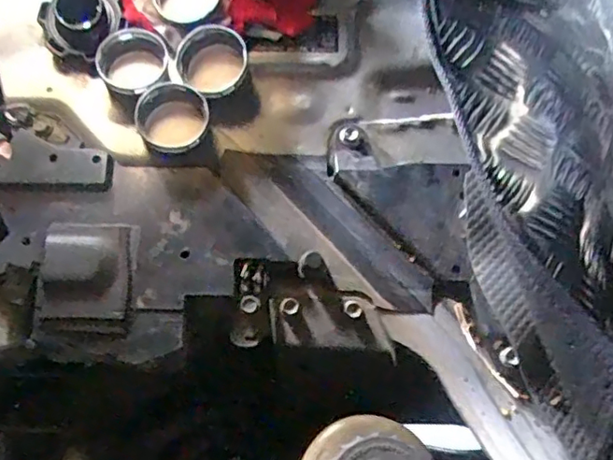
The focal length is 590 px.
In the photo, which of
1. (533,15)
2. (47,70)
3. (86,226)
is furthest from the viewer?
(533,15)

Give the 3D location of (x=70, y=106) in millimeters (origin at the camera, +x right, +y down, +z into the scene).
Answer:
(-177, -92, 431)

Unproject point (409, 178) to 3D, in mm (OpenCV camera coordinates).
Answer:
(68, -34, 411)

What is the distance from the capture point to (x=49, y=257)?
370 mm

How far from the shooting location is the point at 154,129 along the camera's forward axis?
42.1cm

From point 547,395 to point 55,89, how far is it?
1.313 ft

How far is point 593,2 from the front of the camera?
21.98 inches

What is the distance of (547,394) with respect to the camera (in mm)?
363

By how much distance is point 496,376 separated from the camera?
381 millimetres

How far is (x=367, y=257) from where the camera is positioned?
40.1 centimetres

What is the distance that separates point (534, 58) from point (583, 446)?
28.1 cm

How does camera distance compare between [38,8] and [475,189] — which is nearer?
[475,189]

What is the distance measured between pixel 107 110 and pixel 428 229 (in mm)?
243

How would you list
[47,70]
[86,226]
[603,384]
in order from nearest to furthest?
[603,384]
[86,226]
[47,70]

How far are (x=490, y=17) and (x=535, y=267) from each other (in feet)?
0.718

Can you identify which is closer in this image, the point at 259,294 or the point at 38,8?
the point at 259,294

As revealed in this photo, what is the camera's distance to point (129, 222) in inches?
15.14

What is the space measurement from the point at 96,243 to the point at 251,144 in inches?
5.15

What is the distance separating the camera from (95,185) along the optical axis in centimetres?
39.0

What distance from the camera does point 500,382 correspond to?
379 millimetres

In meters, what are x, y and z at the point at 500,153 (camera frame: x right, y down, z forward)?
(0.130, -0.050, 0.421)

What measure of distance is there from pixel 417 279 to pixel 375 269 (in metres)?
0.028
